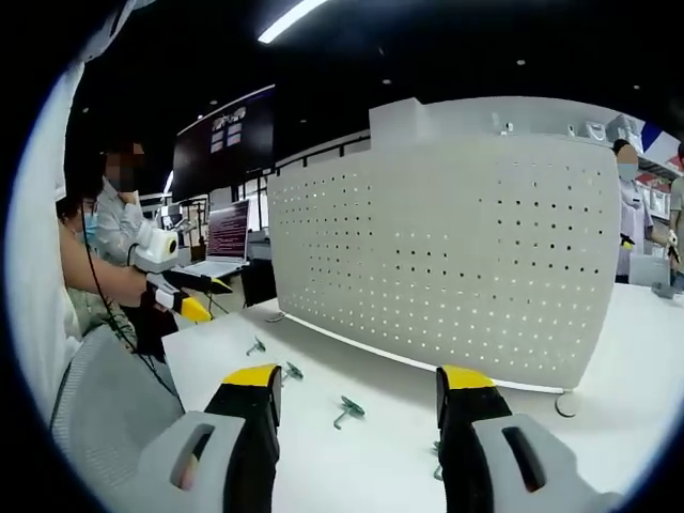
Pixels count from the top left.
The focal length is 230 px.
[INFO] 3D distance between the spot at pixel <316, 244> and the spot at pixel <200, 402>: 382 mm
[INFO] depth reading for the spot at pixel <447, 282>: 311 mm
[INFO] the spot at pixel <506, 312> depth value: 262 mm
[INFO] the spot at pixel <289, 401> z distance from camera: 291 mm
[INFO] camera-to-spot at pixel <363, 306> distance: 417 mm
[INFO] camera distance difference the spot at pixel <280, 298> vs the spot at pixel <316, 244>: 138 mm
